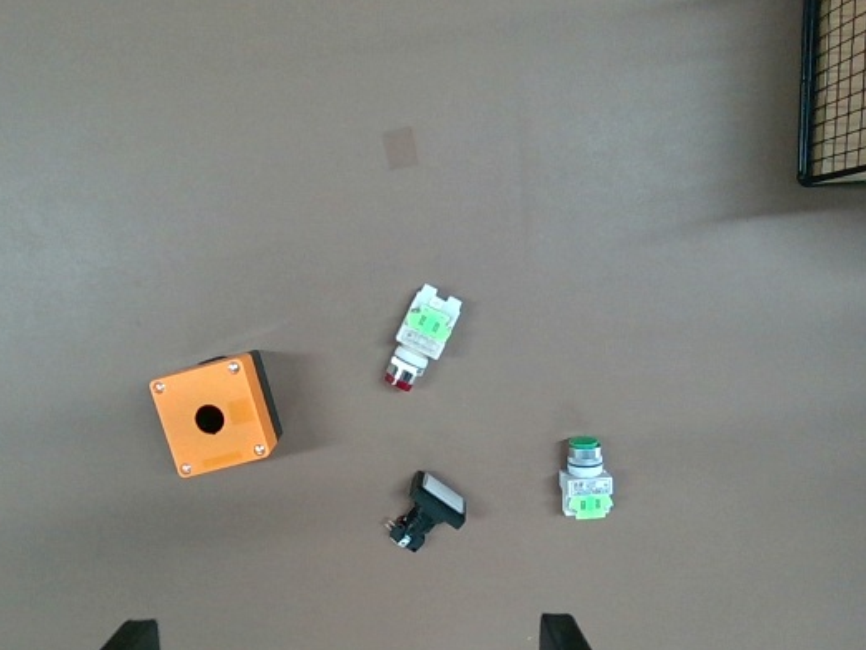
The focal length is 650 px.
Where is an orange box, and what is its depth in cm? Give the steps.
Pixel: (214, 407)
Endpoints: (165, 430), (272, 399)
Apparent span = sqrt((272 - 165)^2 + (430 - 399)^2) = 111 px
Actual span: about 8.1 cm
Distance from the camera = focal length * actual span / apparent span = 650 * 8.1 / 111 = 47.4 cm
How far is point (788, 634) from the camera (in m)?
0.576
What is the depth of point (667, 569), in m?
0.564
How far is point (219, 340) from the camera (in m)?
0.526
